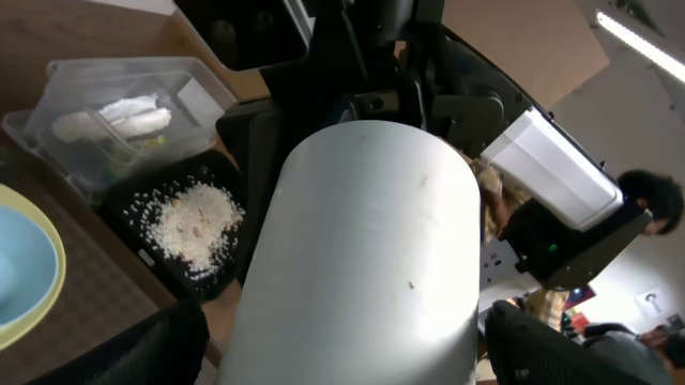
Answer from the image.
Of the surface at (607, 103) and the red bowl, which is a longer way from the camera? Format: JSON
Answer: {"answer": null}
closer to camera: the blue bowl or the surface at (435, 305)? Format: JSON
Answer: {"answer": "surface at (435, 305)"}
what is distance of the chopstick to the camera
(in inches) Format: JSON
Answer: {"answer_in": null}
